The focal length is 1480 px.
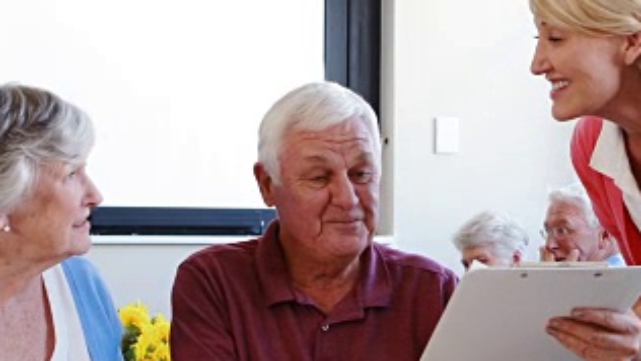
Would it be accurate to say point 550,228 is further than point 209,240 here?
No

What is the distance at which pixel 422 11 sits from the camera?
15.2 feet

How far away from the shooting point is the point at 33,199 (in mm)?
2048

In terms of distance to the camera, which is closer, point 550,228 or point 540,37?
point 540,37

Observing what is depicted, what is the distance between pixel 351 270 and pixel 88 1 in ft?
8.71

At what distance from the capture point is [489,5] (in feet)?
15.4

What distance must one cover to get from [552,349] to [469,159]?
9.26 ft

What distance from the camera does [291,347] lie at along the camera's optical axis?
6.86 feet

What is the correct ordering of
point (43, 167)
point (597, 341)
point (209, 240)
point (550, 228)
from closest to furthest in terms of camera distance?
point (597, 341) < point (43, 167) < point (550, 228) < point (209, 240)

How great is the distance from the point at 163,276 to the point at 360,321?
240 cm

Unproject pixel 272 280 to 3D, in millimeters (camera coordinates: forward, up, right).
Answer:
(2113, -143, -68)

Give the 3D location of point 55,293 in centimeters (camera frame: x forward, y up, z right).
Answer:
(209, -16, -37)

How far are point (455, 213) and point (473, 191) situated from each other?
0.31 ft

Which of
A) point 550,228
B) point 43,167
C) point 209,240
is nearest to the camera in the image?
point 43,167

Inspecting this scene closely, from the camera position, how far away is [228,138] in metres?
4.65

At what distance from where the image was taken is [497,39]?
468 centimetres

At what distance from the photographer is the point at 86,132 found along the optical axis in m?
2.11

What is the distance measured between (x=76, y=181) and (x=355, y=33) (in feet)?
8.96

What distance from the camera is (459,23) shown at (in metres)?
4.66

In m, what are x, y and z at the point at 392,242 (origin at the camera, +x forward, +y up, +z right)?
(4.56, -0.19, 0.22)

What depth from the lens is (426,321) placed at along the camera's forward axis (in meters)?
2.13

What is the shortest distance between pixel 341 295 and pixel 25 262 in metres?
0.44
